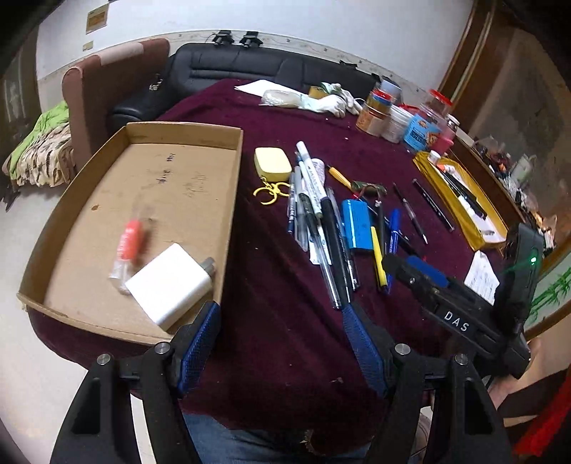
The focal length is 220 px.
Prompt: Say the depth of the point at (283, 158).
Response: I'd say 31.4 centimeters.

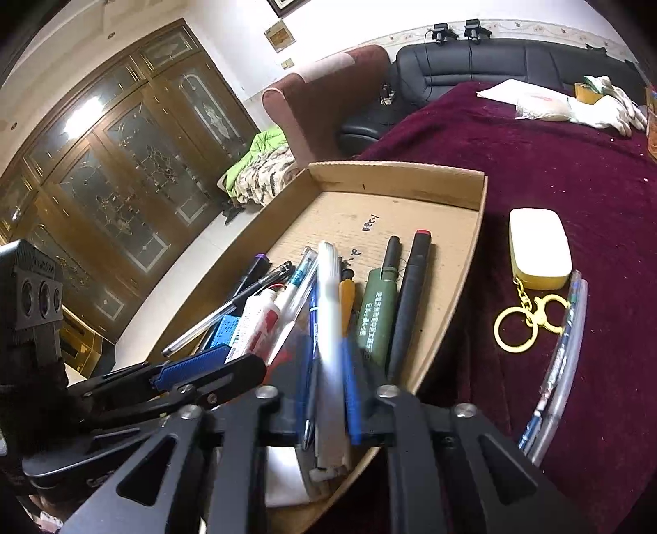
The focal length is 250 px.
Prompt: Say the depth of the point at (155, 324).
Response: I'd say 193.2 centimeters.

